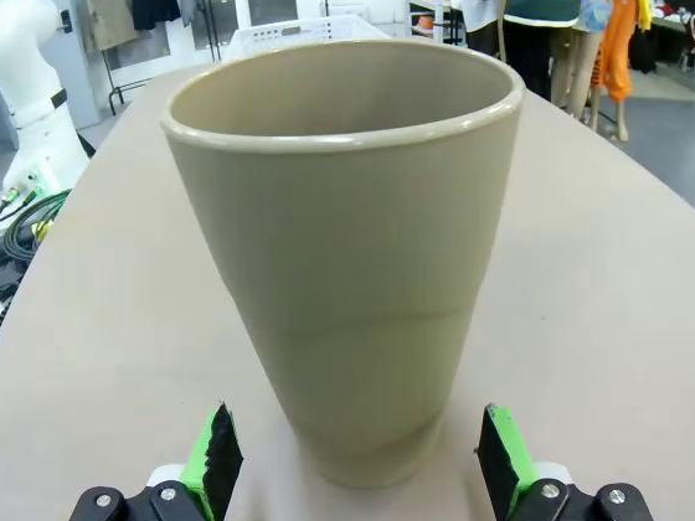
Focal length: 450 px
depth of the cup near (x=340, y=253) Close to 81 millimetres.
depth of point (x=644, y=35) Close to 3479 millimetres.
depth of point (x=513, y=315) Close to 249 millimetres.
